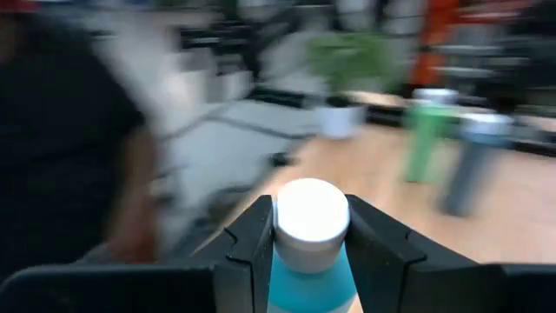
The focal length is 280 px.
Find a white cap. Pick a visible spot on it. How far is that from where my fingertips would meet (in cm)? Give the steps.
Where the fingertips would meet: at (306, 205), depth ≈ 10.9 cm
White cap: at (311, 212), depth ≈ 9.4 cm
Forward = object depth − fingertip depth = 9.4 − 10.9 = -1.5 cm
Right of the fingertips ≈ 0.0 cm
Down from the fingertips ≈ 0.0 cm
Total distance = √(forward² + right² + down²) = √((-1.5)² + 0.0² + 0.0²) = 1.5 cm
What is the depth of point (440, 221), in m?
0.430
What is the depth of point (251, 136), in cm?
239.3
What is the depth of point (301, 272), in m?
0.099
